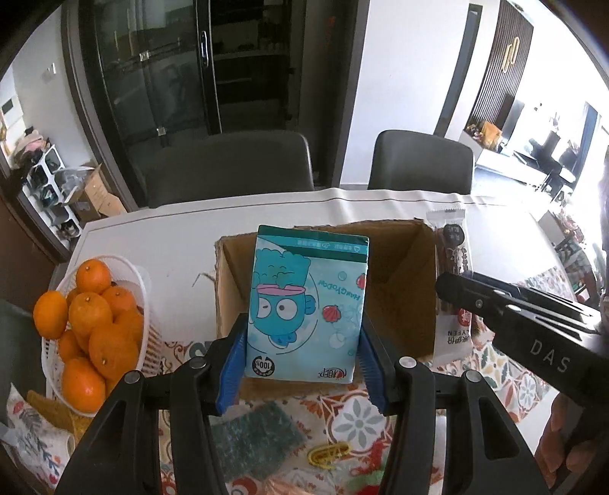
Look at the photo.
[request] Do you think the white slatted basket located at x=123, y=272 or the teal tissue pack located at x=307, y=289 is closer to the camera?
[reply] teal tissue pack
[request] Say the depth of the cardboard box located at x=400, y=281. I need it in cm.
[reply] 31.8
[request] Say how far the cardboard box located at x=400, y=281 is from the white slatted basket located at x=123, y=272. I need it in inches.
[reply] 16.9
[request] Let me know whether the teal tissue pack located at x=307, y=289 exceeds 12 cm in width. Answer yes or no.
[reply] no
